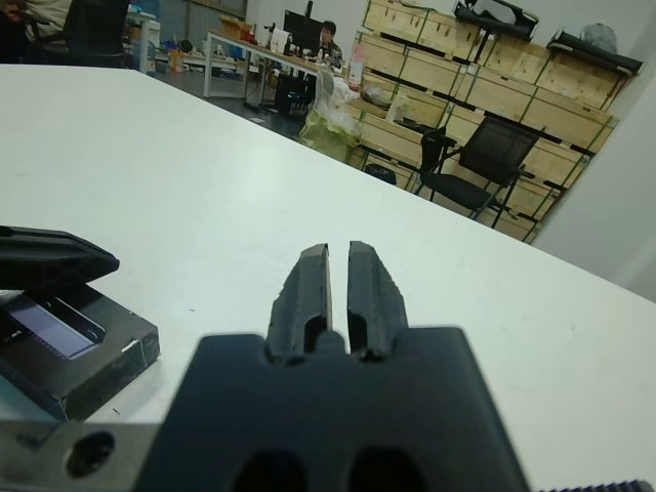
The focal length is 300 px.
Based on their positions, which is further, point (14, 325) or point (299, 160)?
point (299, 160)

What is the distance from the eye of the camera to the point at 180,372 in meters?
0.182

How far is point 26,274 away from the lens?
14.9 centimetres

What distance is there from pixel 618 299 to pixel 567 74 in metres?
2.507

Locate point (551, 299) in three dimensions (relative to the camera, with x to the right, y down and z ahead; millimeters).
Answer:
(281, 49, 400)

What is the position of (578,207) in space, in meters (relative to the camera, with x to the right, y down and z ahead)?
(1.718, -0.398, 2.163)

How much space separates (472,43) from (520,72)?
435 mm

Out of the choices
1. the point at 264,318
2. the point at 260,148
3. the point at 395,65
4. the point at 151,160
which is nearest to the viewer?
the point at 264,318

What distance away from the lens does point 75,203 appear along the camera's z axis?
27.9 centimetres

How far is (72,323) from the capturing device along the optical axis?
16.1 cm

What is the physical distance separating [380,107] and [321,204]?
2.570 meters

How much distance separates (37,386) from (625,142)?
2808mm

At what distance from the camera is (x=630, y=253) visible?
6.847 feet

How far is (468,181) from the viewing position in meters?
2.215

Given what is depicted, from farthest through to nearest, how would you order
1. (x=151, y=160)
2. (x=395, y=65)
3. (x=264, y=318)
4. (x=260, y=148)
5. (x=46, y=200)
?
(x=395, y=65) > (x=260, y=148) > (x=151, y=160) > (x=46, y=200) > (x=264, y=318)

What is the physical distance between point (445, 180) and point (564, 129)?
0.909 meters

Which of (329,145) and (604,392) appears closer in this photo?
(604,392)

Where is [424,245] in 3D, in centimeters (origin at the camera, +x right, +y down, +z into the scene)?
(11.9, -2.4, 42.2)

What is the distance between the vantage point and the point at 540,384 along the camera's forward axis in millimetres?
263

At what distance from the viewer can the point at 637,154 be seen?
1907mm

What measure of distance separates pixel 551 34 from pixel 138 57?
3894 mm

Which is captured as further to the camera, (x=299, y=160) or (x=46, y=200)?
(x=299, y=160)

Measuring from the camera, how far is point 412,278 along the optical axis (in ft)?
1.127
